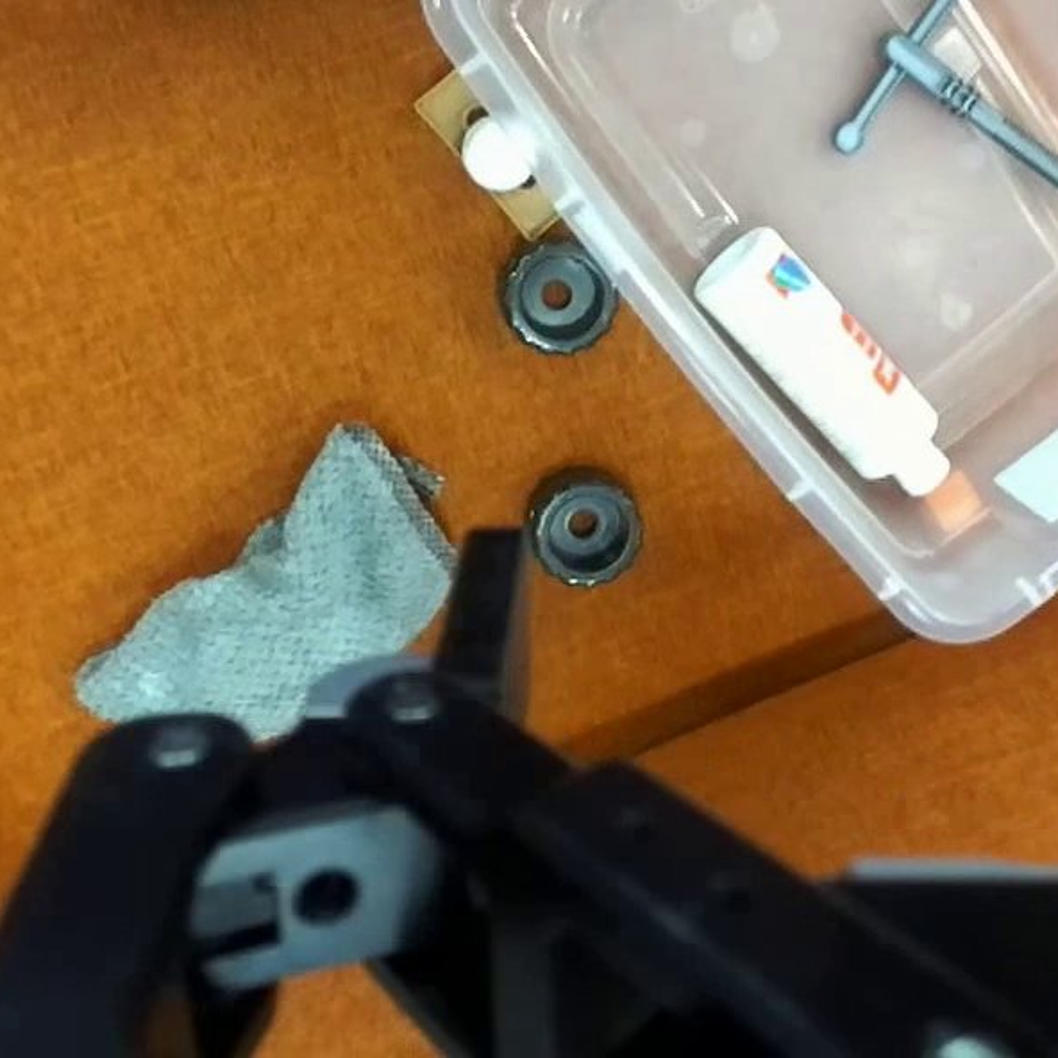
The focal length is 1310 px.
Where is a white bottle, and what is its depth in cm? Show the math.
Pixel: (819, 352)
Endpoints: (722, 252), (941, 485)
Apparent size = √((941 - 722)² + (485 - 252)²) = 320 px
True size ≈ 16.7 cm
Distance from the camera = focal length × true size / apparent size = 1310 × 16.7 / 320 = 68.4 cm
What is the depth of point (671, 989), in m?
0.081
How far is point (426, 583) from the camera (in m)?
0.653
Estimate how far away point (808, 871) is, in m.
0.590
